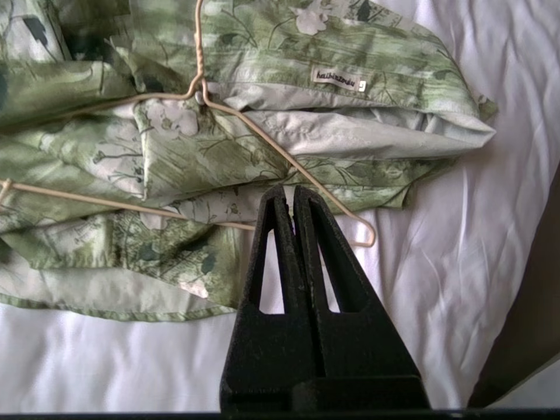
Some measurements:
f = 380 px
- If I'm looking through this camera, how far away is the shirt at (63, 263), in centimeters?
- About 32.0 cm.
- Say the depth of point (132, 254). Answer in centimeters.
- The depth is 33.8 cm.
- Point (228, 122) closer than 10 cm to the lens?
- No
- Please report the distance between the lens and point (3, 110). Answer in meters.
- It's roughly 0.270 m from the lens.
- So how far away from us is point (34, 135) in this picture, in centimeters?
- Roughly 28.9 cm.
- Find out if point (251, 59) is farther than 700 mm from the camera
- No
